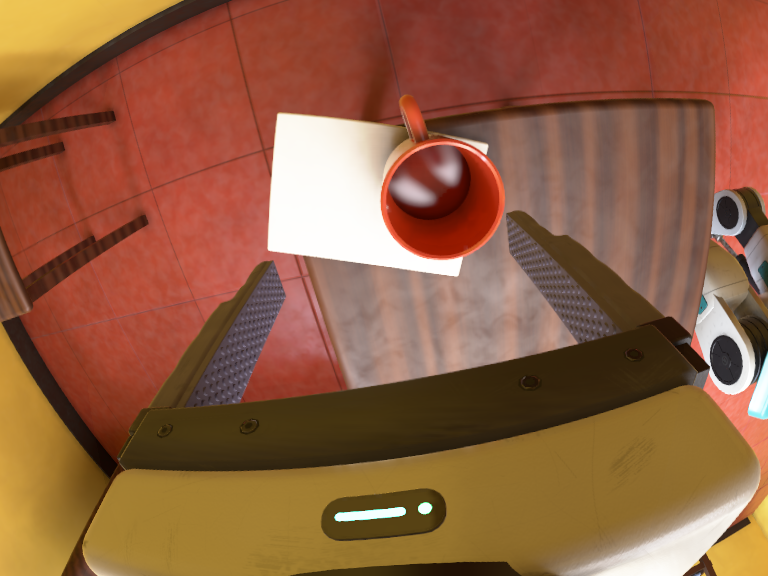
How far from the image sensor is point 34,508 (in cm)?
108.4

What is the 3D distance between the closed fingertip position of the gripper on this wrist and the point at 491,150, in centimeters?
20.2

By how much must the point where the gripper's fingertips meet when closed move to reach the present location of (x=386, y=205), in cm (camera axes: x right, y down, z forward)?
(-0.2, -4.2, 6.6)

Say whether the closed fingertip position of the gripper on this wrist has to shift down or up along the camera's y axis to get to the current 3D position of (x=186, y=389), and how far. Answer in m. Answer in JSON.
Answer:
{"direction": "down", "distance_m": 0.051}

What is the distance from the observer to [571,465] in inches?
1.97

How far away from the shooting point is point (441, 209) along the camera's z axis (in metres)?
0.36

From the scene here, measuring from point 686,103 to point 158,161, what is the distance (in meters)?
1.31

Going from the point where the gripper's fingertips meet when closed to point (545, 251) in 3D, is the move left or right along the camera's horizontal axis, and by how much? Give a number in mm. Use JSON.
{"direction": "right", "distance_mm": 61}

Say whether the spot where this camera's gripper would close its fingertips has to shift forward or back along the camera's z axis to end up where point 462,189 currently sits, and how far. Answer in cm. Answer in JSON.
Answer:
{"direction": "forward", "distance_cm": 14.1}

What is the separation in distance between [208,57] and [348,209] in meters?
0.94

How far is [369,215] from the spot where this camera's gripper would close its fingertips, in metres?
0.17

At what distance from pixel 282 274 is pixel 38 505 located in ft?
5.76

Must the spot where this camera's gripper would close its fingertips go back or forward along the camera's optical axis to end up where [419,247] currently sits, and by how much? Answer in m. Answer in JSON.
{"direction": "forward", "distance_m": 0.082}

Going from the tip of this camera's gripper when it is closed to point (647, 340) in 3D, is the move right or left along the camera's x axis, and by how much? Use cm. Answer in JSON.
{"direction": "right", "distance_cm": 5.3}

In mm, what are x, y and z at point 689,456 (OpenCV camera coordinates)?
(48, 26, 43)

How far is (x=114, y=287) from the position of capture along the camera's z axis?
123.9 cm

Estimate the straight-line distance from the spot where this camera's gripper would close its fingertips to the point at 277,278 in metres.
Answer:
0.07

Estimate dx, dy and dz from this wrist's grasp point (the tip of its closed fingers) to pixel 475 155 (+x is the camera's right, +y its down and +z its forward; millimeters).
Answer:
(62, -78, 55)

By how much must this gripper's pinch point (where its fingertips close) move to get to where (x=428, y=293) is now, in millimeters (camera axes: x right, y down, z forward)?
(43, 24, 202)

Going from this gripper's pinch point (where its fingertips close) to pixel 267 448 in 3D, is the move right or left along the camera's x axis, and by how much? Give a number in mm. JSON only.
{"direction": "left", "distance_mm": 27}
